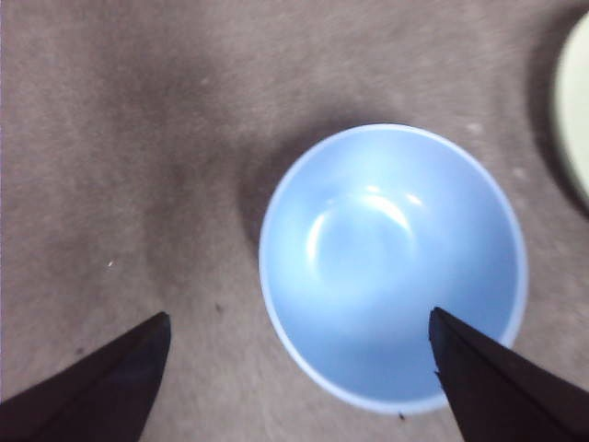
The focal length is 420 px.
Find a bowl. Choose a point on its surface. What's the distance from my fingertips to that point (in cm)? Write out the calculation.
Where the fingertips would meet: at (304, 322), depth ≈ 12.3 cm
Bowl: at (393, 267), depth ≈ 25.1 cm
Forward = object depth - fingertip depth = 25.1 - 12.3 = 12.8 cm
Right of the fingertips ≈ 5.4 cm
Down from the fingertips ≈ -0.2 cm
Distance = √(forward² + right² + down²) = √(12.8² + 5.4² + (-0.2)²) = 13.9 cm
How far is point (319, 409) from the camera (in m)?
0.241
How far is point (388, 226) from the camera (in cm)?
25.3
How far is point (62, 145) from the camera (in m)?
0.236
